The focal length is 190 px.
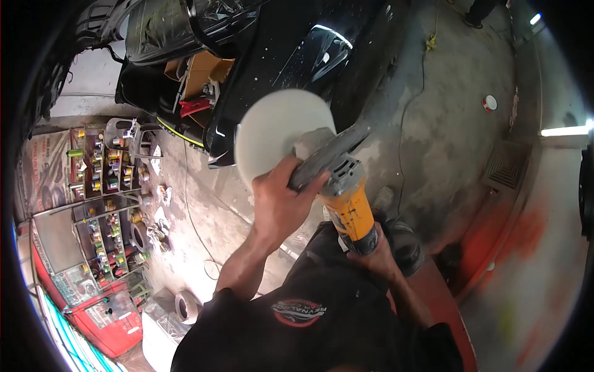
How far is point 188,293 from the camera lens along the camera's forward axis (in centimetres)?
262.1

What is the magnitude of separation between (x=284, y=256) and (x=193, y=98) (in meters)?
1.434

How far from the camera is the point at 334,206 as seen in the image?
1.105 feet

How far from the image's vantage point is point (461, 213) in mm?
1152

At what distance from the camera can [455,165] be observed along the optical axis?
1.086m

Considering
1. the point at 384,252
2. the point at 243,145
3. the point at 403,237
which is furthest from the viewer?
the point at 403,237

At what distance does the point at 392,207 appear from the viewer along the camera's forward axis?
121.4 cm

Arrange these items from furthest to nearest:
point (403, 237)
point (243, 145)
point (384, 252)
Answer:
point (403, 237) → point (384, 252) → point (243, 145)

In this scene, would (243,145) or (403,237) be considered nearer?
(243,145)

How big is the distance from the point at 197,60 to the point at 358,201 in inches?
41.00

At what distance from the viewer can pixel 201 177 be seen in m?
1.745

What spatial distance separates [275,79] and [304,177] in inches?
9.27

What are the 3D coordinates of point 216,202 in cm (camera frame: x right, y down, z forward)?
(-90.1, 8.6, 169.2)

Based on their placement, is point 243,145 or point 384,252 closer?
point 243,145

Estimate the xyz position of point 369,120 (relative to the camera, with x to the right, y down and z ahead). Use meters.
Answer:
(0.432, -0.525, 1.258)

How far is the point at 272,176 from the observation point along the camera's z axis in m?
0.222

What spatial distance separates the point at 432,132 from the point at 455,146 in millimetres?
208

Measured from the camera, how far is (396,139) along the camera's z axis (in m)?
1.175

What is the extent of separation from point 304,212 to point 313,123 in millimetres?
220

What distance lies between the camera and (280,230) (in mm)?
244

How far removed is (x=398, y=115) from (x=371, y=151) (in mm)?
338

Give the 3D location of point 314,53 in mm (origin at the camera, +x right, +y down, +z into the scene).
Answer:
(11, -290, 320)
